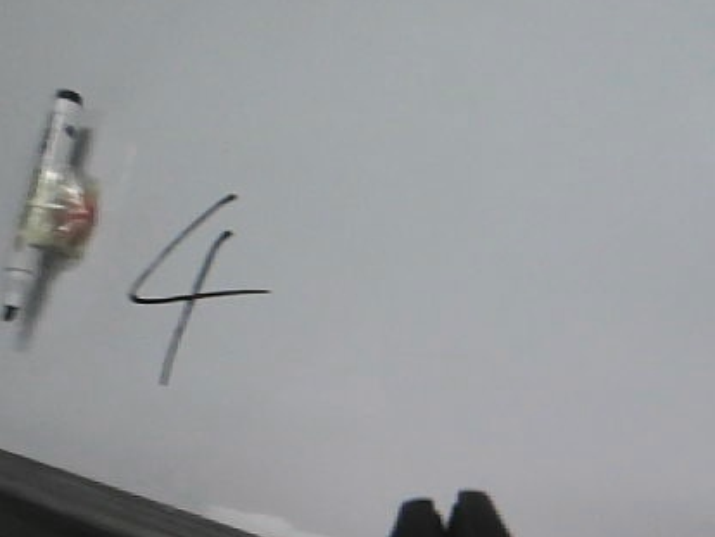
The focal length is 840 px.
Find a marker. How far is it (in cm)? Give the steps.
Position in the image: (63, 132)
Endpoints: (9, 319), (73, 92)
Span in the image = sqrt((73 - 9)**2 + (319 - 92)**2) = 236 px
Actual span ~ 12.7 cm
Distance = focal length * actual span / span in the image = 840 * 12.7 / 236 = 45.2 cm
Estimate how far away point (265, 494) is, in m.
0.353
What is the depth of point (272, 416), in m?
0.364
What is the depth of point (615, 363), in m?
0.308
